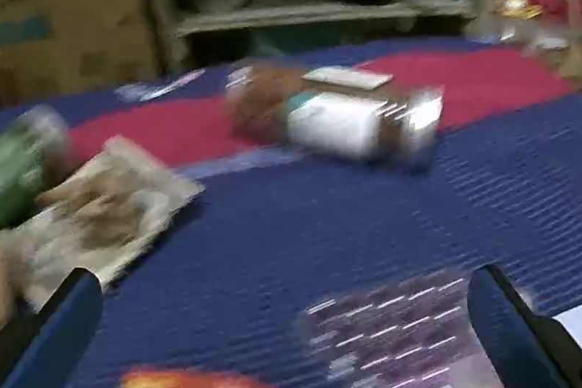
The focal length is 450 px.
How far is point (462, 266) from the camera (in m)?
0.237
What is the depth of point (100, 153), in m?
0.320
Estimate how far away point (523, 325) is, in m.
0.078
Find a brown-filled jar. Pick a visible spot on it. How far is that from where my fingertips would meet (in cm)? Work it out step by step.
Where the fingertips would meet: pixel (281, 264), depth ~ 13.1 cm
Brown-filled jar: pixel (340, 112), depth ~ 29.4 cm
Ahead = object depth - fingertip depth = 29.4 - 13.1 = 16.3 cm
Right of the fingertips ~ 3.9 cm
Down from the fingertips ~ -5.8 cm
Total distance = sqrt(ahead**2 + right**2 + down**2) = sqrt(16.3**2 + 3.9**2 + (-5.8)**2) = 17.7 cm
